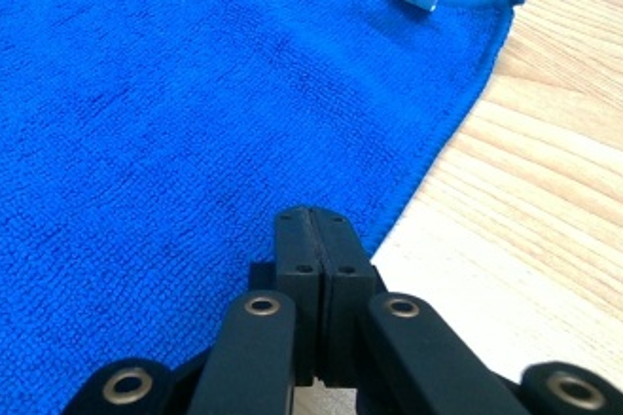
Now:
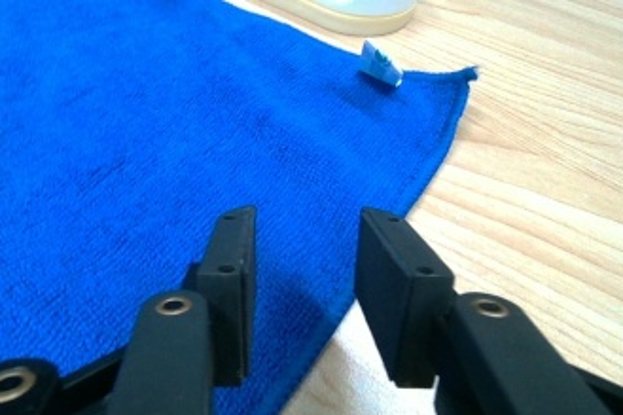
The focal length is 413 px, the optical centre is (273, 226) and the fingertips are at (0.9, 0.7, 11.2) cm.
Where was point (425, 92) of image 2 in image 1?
[462, 19]
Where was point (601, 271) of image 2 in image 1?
out of view
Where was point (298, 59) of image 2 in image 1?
out of view
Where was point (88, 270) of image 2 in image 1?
[91, 203]
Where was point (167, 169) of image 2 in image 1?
[176, 97]
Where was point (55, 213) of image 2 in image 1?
[53, 142]
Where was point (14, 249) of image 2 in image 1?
[8, 179]
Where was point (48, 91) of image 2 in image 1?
[40, 8]
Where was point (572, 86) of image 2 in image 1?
out of view
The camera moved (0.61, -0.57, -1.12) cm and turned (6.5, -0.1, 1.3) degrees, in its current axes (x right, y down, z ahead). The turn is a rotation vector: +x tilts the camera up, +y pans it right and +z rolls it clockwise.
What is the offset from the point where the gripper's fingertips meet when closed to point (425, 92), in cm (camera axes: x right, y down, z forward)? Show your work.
Match in image 1: (462, 19)
Lens distortion: small
Corrected for the turn = (462, 19) rotated by (-6.5, 0.1, -1.3) degrees = (450, 71)
Shift in x = 450 - 425 = 25 px
Pixels from centre = 450 - 273 = 177 px
Depth = (focal length × move right - pixels from centre × move ahead) / shift = (413 × 0.61 - 177 × (-1.12)) / 25 = (251.93 - (-198.24)) / 25 = 450.17 / 25 = 18.0 cm
Right of the camera = (x - centre x) × depth / focal length = (425 - 273) × 18.0 / 413 = 6.6 cm
Down from the camera = (y - centre y) × depth / focal length = (92 - 226) × 18.0 / 413 = -5.8 cm
Offset = (right, down, depth) - fingertips = (6.6, -5.8, 18.0) - (0.9, 0.7, 11.2) = (5.7, -6.5, 6.8) cm
Between the fingers? no
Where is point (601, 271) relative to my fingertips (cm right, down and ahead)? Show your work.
Match in image 1: out of view, so can't triangulate
Estimated depth ≈ 13.9 cm
Right of the camera = (x - centre x) × depth / focal length = (601 - 273) × 13.9 / 413 = 11.0 cm
Down from the camera = (y - centre y) × depth / focal length = (271 - 226) × 13.9 / 413 = 1.5 cm
Offset = (right, down, depth) - fingertips = (11.0, 1.5, 13.9) - (0.9, 0.7, 11.2) = (10.1, 0.8, 2.7) cm
Between the fingers? no
